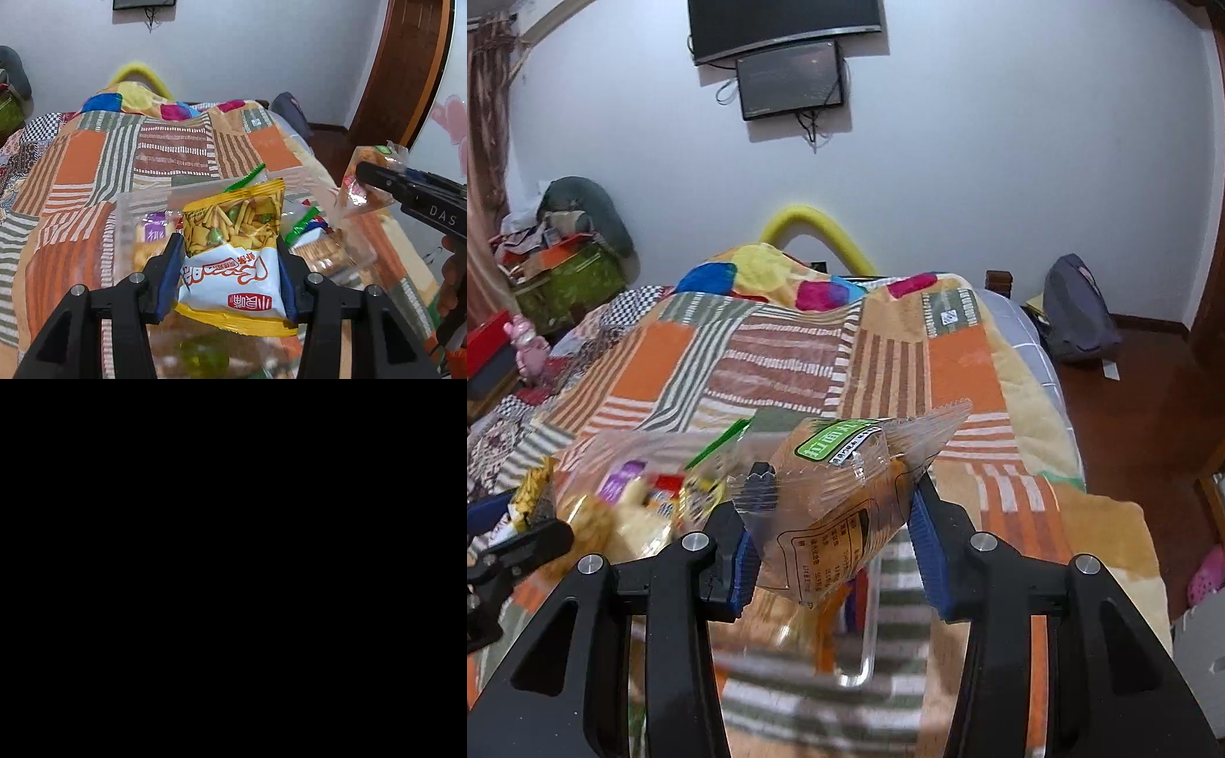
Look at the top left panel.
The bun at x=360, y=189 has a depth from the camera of 159 mm.
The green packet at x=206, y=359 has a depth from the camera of 130 mm.
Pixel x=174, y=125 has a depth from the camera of 541 mm.
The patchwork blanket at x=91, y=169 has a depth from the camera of 412 mm.
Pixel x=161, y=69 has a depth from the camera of 1188 mm.
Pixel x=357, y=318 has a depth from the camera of 63 mm.
